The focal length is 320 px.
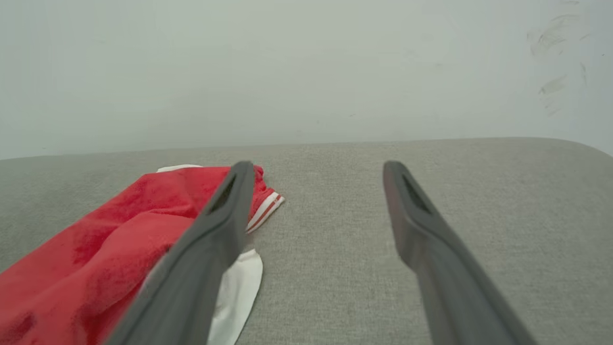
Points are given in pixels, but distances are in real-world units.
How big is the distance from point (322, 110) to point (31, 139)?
70.5 cm

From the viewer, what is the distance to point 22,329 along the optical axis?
0.169m

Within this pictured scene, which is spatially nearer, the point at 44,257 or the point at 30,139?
the point at 44,257

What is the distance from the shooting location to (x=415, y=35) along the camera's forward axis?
0.548 metres

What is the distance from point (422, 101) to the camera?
601mm

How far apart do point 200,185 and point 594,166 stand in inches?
17.78

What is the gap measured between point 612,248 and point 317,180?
275 millimetres

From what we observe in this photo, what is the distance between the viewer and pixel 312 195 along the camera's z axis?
1.141 feet

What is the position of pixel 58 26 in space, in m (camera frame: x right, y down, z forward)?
(-0.497, -0.292, 0.618)

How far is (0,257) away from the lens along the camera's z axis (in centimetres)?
30.8

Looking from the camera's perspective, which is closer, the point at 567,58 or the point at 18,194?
the point at 18,194

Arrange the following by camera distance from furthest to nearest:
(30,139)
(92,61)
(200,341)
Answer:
(30,139) > (92,61) > (200,341)

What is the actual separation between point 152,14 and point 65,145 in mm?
404

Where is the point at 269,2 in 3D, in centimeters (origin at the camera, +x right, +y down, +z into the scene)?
(-6.5, -30.1, 55.1)

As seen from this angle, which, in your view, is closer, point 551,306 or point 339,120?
point 551,306

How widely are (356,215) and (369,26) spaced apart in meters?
0.389

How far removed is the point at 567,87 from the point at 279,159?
54.8cm

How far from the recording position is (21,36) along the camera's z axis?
638 mm

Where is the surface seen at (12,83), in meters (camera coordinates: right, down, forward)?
(-0.658, -0.197, 0.695)

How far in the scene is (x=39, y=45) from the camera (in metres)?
0.642

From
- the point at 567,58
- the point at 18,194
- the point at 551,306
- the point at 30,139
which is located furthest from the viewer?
the point at 30,139

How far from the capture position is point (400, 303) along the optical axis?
9.08 inches

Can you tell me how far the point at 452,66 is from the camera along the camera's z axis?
565mm
